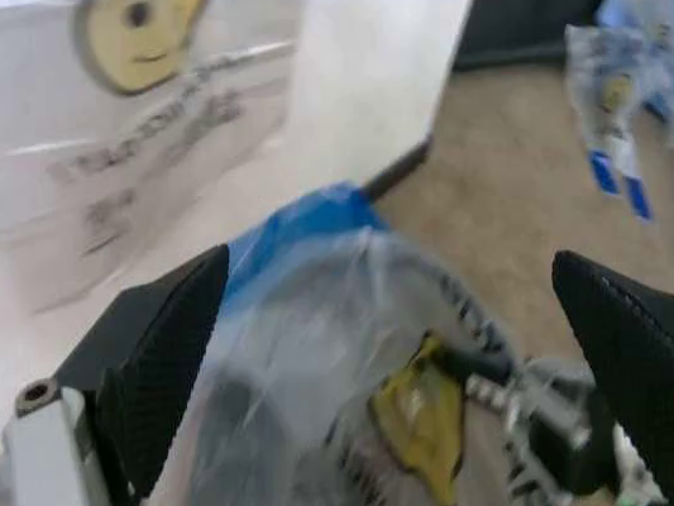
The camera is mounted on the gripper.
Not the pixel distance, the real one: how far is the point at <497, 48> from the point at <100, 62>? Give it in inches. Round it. 38 in
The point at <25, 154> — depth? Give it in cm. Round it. 29 cm
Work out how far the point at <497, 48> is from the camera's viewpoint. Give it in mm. 1010 mm
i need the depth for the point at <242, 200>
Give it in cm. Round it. 54 cm
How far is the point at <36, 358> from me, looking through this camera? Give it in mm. 440 mm
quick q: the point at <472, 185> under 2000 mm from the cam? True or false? true
